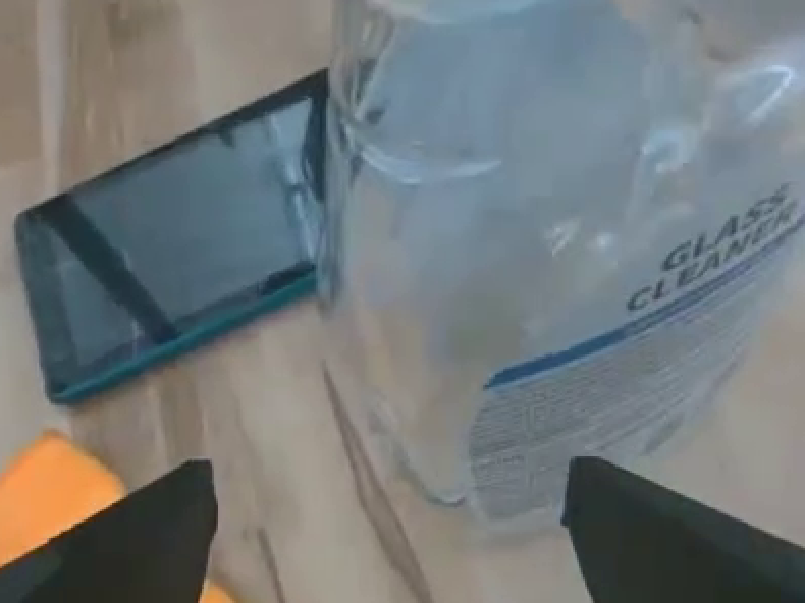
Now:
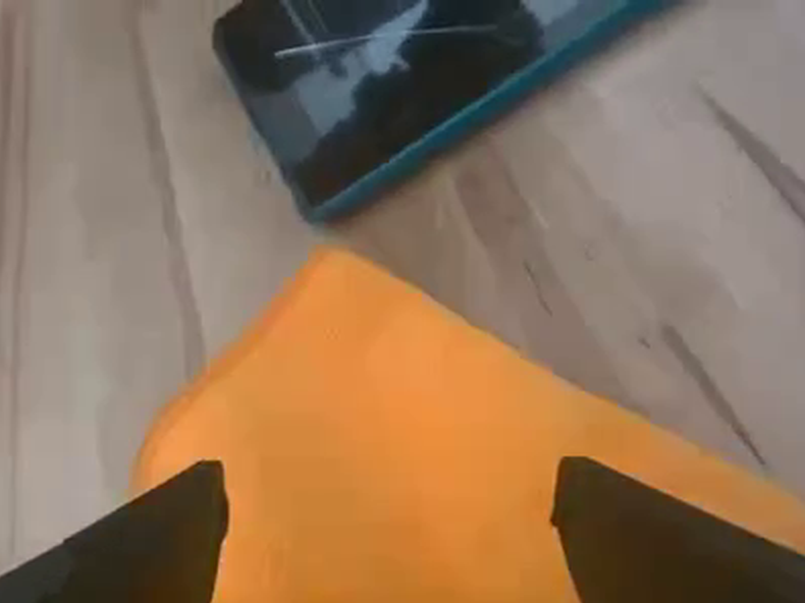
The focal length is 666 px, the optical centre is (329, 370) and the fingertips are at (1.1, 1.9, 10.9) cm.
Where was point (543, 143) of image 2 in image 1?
[222, 377]
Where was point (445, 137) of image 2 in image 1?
[159, 357]
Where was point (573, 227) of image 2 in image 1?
[225, 445]
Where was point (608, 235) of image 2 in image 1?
[245, 456]
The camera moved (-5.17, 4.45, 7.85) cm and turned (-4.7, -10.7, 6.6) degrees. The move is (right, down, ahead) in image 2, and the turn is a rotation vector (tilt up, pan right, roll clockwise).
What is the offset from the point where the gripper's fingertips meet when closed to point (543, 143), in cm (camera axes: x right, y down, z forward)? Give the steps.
In image 1: (222, 377)
Lens distortion: small
Corrected for the turn = (222, 377) rotated by (4.7, 10.7, -6.6) degrees = (345, 328)
Shift in x = 345 − 543 = -198 px
Pixels from centre = 345 − 329 = 16 px
Depth = (focal length × move right − pixels from centre × move ahead) ÷ shift = (666 × (-5.17) − 16 × 7.85) ÷ (-198) = (-3443.22 − 125.6) ÷ (-198) = -3568.82 ÷ (-198) = 18.0 cm
Right of the camera = (x − centre x) × depth ÷ focal length = (543 − 329) × 18.0 ÷ 666 = 5.8 cm
Down from the camera = (y − centre y) × depth ÷ focal length = (143 − 370) × 18.0 ÷ 666 = -6.1 cm
From the fingertips = (right, down, depth) − fingertips = (5.8, -6.1, 18.0) − (1.1, 1.9, 10.9) = (4.7, -8.0, 7.1) cm
Between the fingers? no
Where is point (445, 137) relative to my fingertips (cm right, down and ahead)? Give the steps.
In image 1: (159, 357)
Lens distortion: small
Corrected for the turn = (159, 357) rotated by (4.7, 10.7, -6.6) degrees = (283, 315)
Shift in y = 315 − 137 = 178 px
Pixels from centre = 315 − 370 = -55 px
Depth = (focal length × move down − pixels from centre × move ahead) ÷ shift = (666 × 4.45 − (-55) × 7.85) ÷ 178 = (2963.7 − (-431.75)) ÷ 178 = 3395.45 ÷ 178 = 19.1 cm
Right of the camera = (x − centre x) × depth ÷ focal length = (445 − 329) × 19.1 ÷ 666 = 3.3 cm
Down from the camera = (y − centre y) × depth ÷ focal length = (137 − 370) × 19.1 ÷ 666 = -6.7 cm
From the fingertips = (right, down, depth) − fingertips = (3.3, -6.7, 19.1) − (1.1, 1.9, 10.9) = (2.2, -8.6, 8.2) cm
Between the fingers? no
